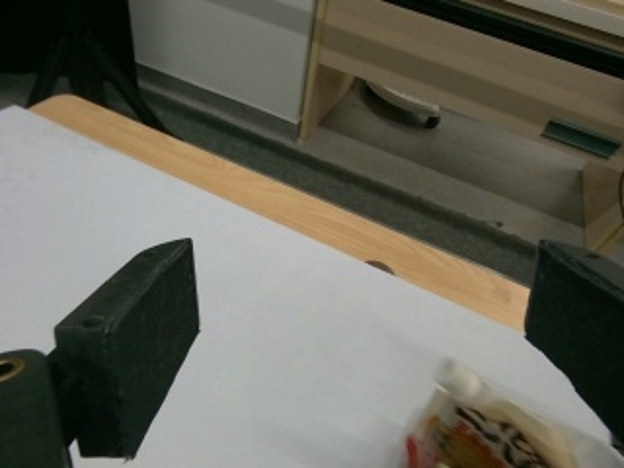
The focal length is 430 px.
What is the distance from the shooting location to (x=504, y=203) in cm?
158.2

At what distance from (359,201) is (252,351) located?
45.00 inches

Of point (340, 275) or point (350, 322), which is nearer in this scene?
point (350, 322)

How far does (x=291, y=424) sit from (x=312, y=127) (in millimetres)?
1485

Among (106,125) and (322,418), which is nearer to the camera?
(322,418)

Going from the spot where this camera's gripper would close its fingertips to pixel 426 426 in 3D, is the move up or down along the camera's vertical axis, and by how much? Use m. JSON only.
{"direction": "down", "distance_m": 0.129}

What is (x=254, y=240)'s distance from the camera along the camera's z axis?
0.479m

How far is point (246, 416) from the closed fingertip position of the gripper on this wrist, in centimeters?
28.4

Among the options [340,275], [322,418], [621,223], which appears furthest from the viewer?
[621,223]

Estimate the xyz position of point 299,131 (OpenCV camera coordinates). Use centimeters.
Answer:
(-4.8, -39.5, 163.7)

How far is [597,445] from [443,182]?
140.8 cm

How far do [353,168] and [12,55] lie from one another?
127.7 cm

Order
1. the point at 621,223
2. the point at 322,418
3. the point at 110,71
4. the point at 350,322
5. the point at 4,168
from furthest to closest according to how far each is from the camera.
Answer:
1. the point at 110,71
2. the point at 621,223
3. the point at 4,168
4. the point at 350,322
5. the point at 322,418

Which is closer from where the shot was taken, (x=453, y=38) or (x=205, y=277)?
(x=205, y=277)

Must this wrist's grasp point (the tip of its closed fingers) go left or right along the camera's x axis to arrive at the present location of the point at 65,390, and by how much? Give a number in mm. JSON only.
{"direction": "left", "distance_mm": 48}

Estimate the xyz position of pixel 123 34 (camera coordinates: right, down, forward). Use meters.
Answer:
(-0.642, -0.684, 1.458)

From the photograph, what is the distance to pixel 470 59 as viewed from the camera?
1.242 m

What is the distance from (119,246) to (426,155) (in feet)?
4.855

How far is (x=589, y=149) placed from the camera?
49.43 inches

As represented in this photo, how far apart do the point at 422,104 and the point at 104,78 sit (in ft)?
4.159

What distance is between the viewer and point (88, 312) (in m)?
0.068

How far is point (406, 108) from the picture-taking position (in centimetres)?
182.7

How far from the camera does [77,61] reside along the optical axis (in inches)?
57.26

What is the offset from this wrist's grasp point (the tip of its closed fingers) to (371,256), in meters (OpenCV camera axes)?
(0.060, 0.021, 0.402)

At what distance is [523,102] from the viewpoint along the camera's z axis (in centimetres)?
125.7

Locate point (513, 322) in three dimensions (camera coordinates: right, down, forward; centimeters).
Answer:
(23.0, 10.1, 47.5)

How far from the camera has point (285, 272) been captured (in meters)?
0.455
